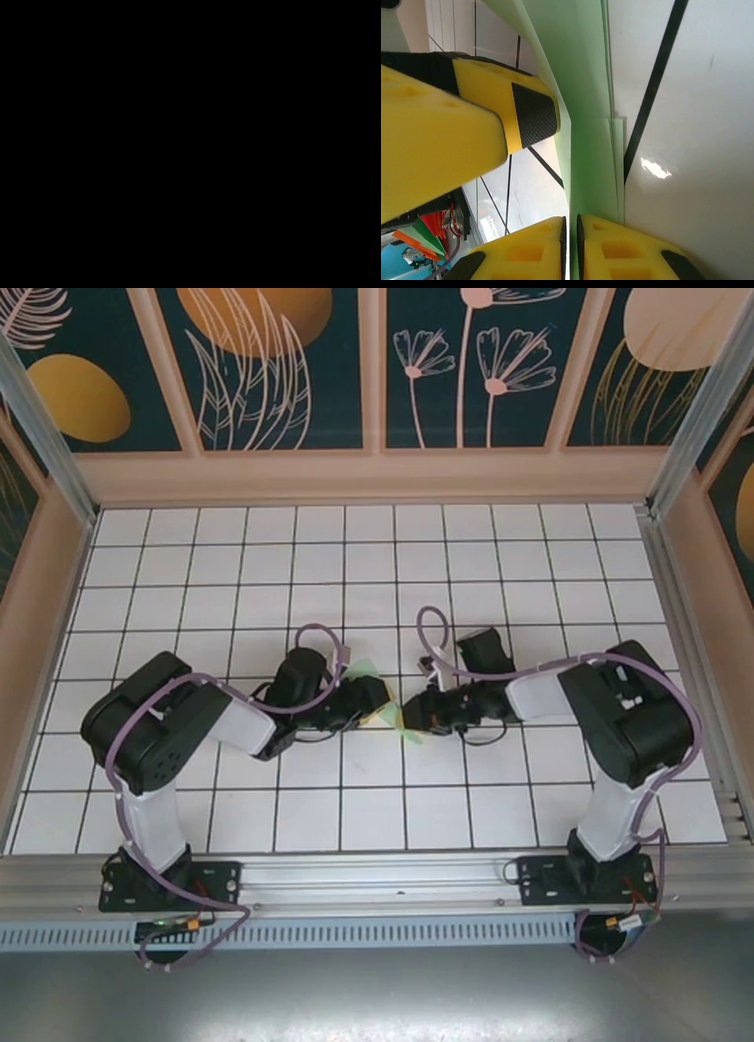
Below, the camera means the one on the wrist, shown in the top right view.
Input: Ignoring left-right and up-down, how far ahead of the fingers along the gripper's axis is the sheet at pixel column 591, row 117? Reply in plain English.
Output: Along where the gripper points, the separation between its tips and the sheet at pixel column 591, row 117 is 0.018 m.
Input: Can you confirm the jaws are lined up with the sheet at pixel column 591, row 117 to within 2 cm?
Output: nope
